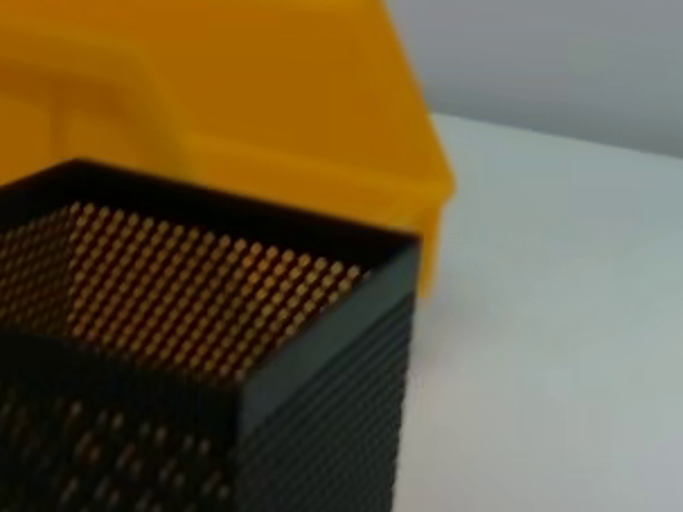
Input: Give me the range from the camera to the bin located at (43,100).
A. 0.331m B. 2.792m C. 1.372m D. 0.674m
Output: A
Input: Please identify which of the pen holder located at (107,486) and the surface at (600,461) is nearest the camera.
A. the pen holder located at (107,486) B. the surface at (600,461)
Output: A
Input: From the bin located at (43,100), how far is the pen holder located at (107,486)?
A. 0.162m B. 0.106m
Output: A
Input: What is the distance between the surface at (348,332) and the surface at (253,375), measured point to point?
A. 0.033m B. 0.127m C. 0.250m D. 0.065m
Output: A
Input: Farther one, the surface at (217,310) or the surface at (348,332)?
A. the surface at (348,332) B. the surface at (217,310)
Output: B
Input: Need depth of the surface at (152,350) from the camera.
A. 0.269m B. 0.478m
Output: A
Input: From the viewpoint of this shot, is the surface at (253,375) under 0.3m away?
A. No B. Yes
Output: B
